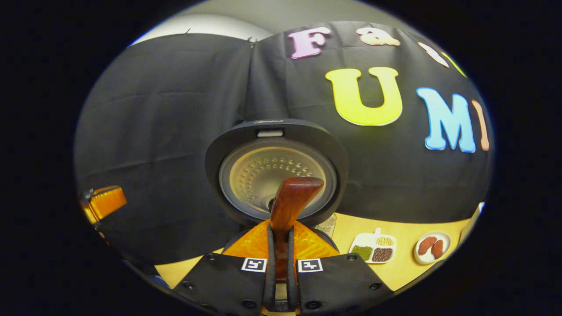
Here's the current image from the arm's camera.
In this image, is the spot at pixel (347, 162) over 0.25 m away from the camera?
no
